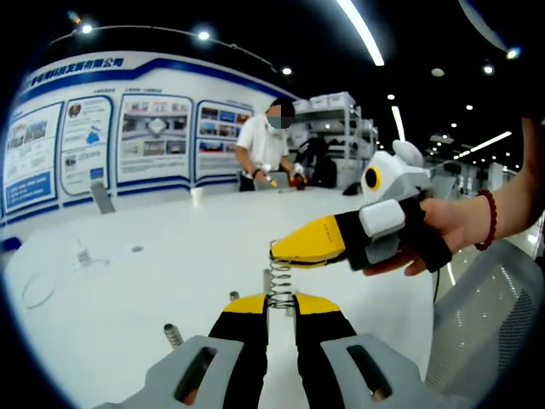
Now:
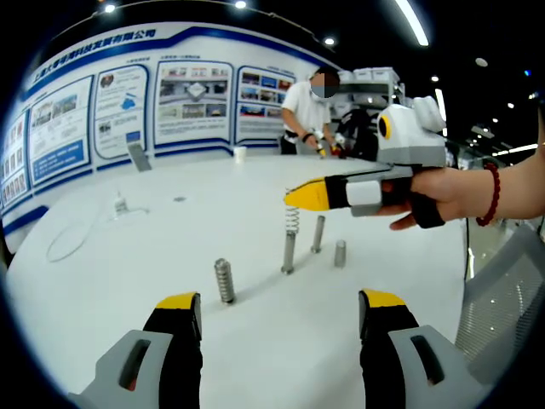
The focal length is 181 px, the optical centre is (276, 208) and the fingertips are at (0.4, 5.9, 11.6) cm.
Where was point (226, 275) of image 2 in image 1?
[176, 337]
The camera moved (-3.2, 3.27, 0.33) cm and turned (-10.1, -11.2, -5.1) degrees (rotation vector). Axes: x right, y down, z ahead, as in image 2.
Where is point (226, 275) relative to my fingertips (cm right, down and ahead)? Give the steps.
Same point in image 1: (176, 337)
Lens distortion: too large to triangulate
Depth by eye ≈ 15.9 cm
Right of the camera ≈ -4.7 cm
Down from the camera ≈ 6.4 cm
Offset = (right, down, depth) - fingertips = (-4.7, 6.4, 15.9) - (0.4, 5.9, 11.6) = (-5.1, 0.5, 4.3) cm
If I closed now, would that point be between the fingertips? no
